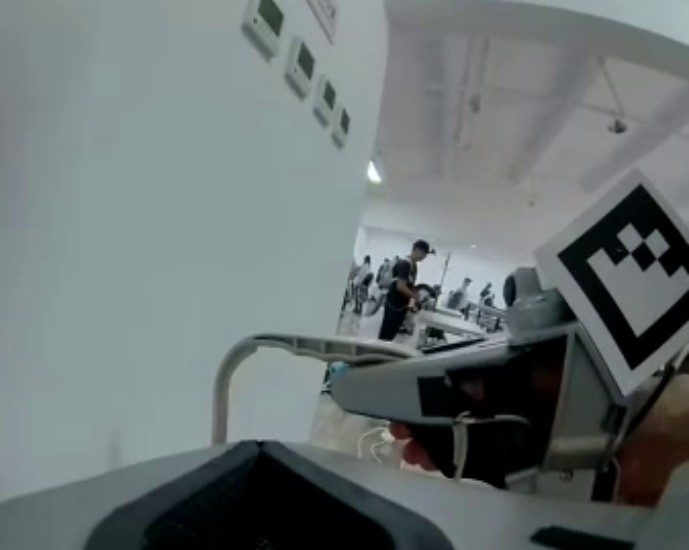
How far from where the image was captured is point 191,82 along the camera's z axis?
0.995 ft

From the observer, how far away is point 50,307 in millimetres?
191

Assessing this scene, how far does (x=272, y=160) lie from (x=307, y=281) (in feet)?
1.130

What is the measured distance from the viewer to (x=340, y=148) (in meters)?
0.821

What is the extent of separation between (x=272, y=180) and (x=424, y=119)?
421.0 cm

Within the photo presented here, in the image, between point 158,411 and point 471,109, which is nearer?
point 158,411

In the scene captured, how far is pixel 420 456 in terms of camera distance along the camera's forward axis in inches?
6.75

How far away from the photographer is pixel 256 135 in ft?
1.487

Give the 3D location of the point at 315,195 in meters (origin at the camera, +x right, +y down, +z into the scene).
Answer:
(-0.062, -0.187, 0.717)

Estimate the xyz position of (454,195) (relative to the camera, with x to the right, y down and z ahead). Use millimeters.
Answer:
(1885, -1330, 5280)

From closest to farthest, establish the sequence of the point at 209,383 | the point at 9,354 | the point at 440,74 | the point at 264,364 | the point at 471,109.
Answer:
the point at 9,354 → the point at 209,383 → the point at 264,364 → the point at 440,74 → the point at 471,109

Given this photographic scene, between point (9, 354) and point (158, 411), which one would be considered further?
point (158, 411)

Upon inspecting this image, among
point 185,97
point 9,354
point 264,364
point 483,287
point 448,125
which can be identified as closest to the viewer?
point 9,354

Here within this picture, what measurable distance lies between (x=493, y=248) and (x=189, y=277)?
5573 millimetres

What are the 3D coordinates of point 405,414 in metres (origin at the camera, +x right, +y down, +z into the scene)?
(0.034, 0.071, 0.157)

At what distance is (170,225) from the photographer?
32.2 centimetres

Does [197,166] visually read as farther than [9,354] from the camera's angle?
Yes

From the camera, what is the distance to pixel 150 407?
1.083ft

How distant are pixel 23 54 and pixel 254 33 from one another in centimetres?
34.2

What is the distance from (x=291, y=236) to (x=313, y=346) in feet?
1.535

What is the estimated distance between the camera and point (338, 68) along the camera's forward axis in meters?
0.710

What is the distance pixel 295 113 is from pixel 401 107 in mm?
3924

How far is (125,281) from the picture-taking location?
0.889 ft
